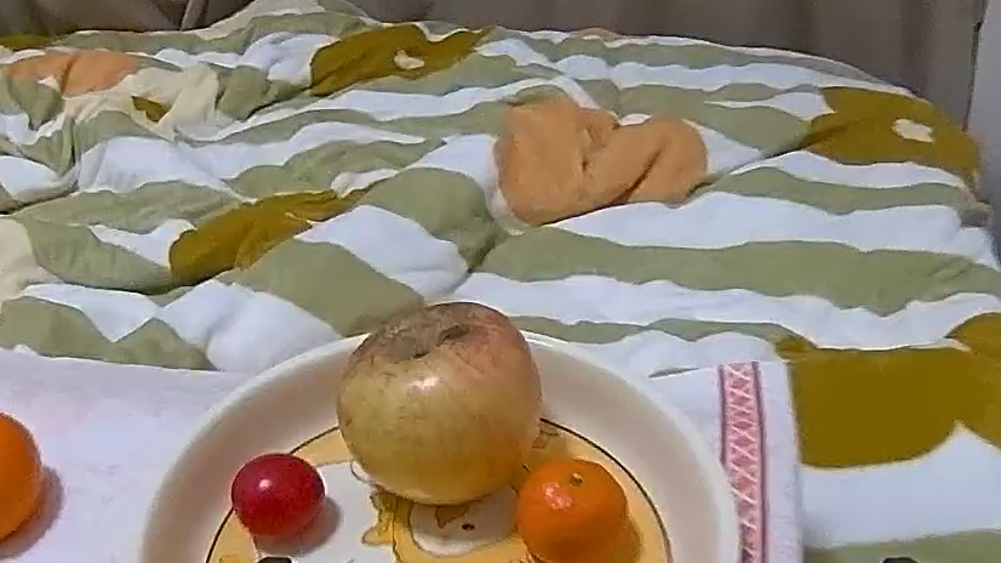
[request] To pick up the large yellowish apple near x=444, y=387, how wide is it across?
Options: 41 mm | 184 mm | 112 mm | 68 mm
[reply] 68 mm
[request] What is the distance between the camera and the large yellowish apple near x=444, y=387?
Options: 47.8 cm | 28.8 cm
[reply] 28.8 cm
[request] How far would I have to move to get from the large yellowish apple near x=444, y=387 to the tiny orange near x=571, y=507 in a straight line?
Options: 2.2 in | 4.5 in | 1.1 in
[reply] 2.2 in
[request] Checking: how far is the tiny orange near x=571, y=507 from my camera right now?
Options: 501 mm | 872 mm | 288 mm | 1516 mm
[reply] 288 mm
